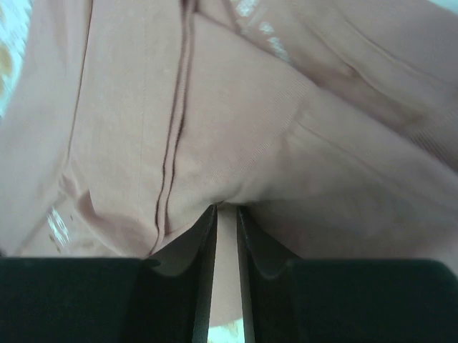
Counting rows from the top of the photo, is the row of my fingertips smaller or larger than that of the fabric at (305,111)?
The row number is larger for the fingertips.
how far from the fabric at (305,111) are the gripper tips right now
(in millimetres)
Looks like 65 mm.
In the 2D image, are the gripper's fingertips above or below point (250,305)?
The gripper's fingertips appear above point (250,305) in the 2D image.
